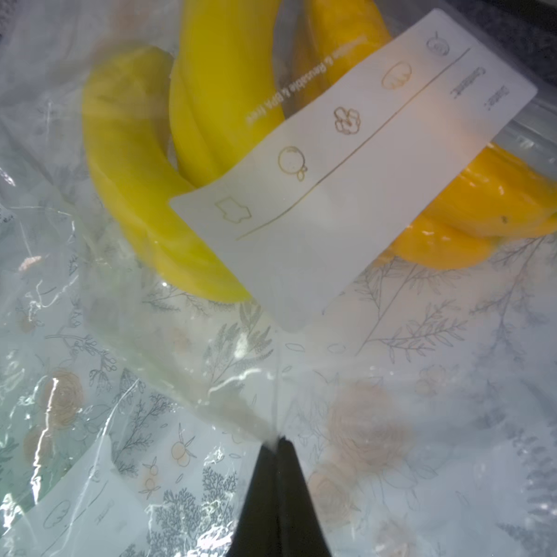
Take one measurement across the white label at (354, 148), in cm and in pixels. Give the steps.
Real size: about 5.8 cm
Opposite edges: (312, 102), (416, 215)
Size in the image = sqrt((416 - 312)^2 + (215 - 102)^2) = 154 px
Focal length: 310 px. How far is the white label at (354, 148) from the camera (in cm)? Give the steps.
Depth = focal length * real size / size in the image = 310 * 5.8 / 154 = 11.7 cm
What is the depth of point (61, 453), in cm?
23.1
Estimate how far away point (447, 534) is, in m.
0.160
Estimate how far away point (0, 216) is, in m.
0.272
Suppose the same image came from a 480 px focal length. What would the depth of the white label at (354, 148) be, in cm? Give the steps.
Depth = focal length * real size / size in the image = 480 * 5.8 / 154 = 18.1 cm
